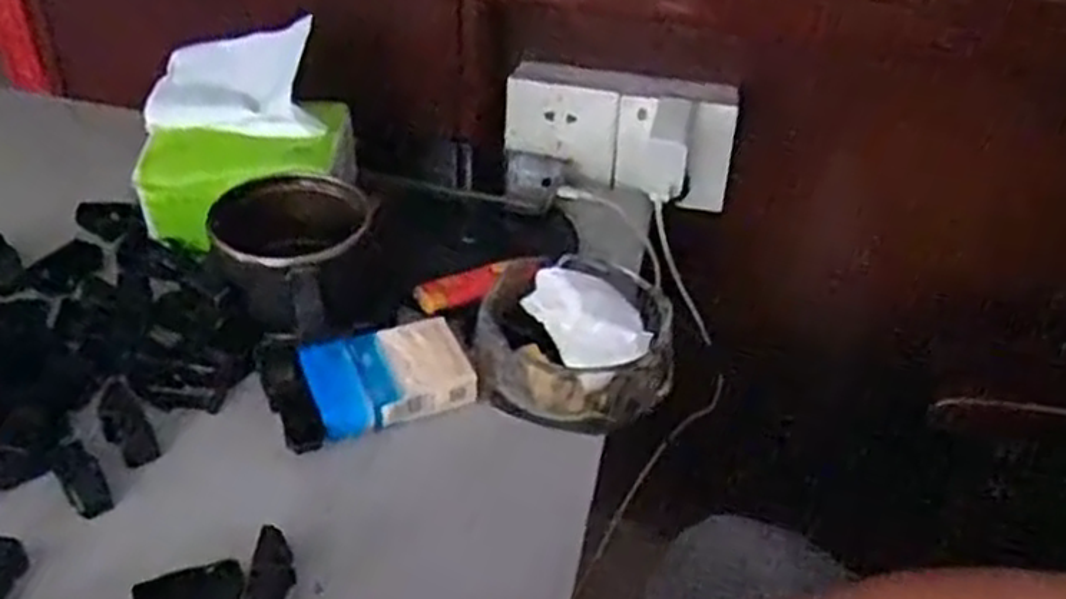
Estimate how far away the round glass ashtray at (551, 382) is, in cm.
57.8
